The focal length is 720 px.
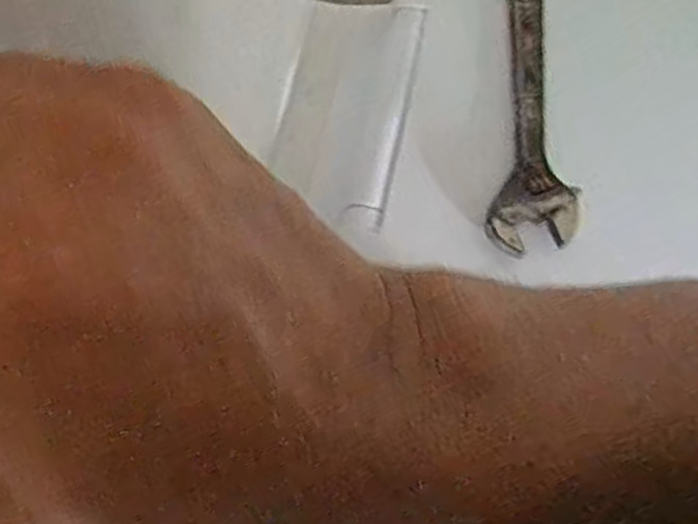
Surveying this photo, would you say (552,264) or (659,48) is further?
(659,48)

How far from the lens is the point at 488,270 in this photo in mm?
426

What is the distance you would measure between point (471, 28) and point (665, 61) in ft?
1.143

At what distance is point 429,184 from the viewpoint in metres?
0.440

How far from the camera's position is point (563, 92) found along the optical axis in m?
0.954

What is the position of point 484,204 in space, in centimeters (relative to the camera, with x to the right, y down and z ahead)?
(7.7, -3.2, 43.7)

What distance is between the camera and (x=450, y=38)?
0.483 metres

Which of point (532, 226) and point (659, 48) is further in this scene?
point (659, 48)

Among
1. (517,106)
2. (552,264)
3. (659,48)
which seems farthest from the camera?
(659,48)

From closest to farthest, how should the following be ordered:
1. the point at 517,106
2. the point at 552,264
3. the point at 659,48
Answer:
the point at 552,264
the point at 517,106
the point at 659,48

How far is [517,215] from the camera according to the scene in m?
0.431

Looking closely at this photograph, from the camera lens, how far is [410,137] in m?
0.450

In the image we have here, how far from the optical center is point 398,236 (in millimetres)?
429

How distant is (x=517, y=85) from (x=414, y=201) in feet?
0.335

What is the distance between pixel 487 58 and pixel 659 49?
13.26 inches

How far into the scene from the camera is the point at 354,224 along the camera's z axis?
44.4 cm

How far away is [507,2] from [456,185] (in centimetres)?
14.1

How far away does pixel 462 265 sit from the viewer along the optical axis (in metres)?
0.426

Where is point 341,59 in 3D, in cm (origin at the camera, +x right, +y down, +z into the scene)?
(-0.7, -13.6, 51.2)

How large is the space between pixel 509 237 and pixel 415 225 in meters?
0.052

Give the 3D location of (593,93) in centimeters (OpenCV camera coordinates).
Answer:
(28.0, -19.2, 90.9)

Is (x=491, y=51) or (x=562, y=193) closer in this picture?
(x=562, y=193)

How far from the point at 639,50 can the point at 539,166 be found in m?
0.404
